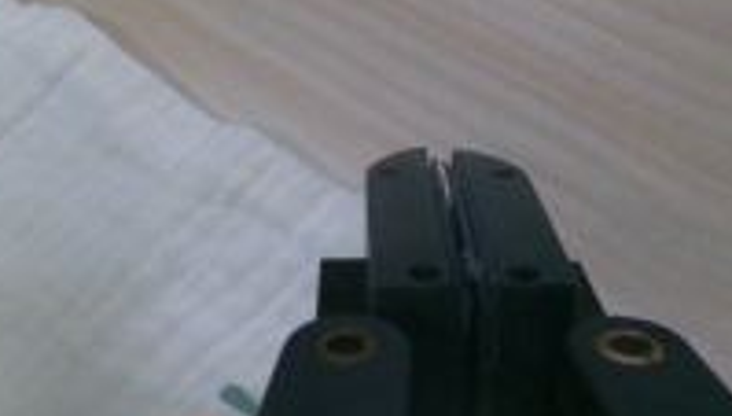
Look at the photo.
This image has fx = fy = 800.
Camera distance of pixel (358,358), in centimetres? 7.0
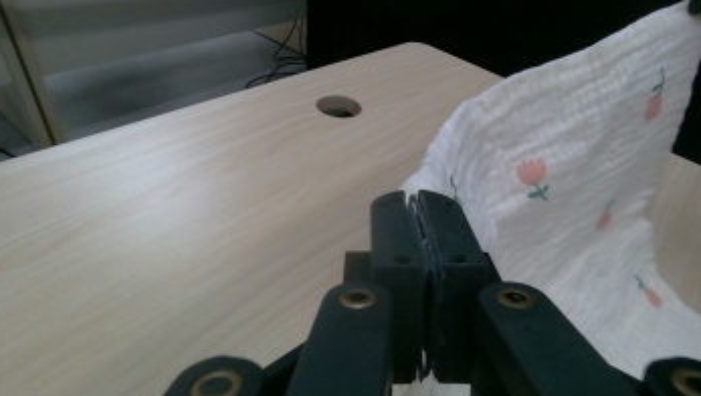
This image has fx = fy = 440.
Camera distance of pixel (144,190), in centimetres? 34.5
